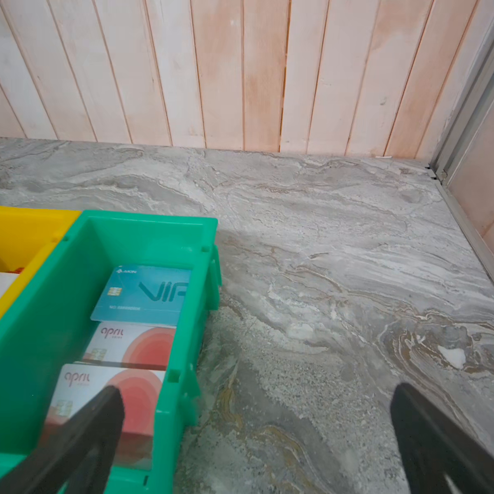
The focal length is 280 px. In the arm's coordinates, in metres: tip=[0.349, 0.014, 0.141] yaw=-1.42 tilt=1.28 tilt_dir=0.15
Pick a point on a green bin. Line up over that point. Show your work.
Green bin: at (0, 392)
Going straight down, the gripper lands at: (255, 475)
Offset right in the image ≈ -0.147 m
Offset up in the image ≈ 0.028 m
Image right, in the arm's axes = (cos(yaw), sin(yaw)) = (cos(-1.42), sin(-1.42)) = (0.150, -0.989)
Image up, in the arm's axes = (-sin(yaw), cos(yaw)) = (0.989, 0.150)
Move = offset right × image right + offset up × image up = -0.147 × (0.150, -0.989) + 0.028 × (0.989, 0.150) = (0.006, 0.150) m
New position = tip + move = (0.349, 0.014) + (0.006, 0.150) = (0.355, 0.164) m
Length of the move = √(0.006² + 0.150²) = 0.150 m
Lined up already (within 0.02 m)? 0.150 ≥ 0.02, so no
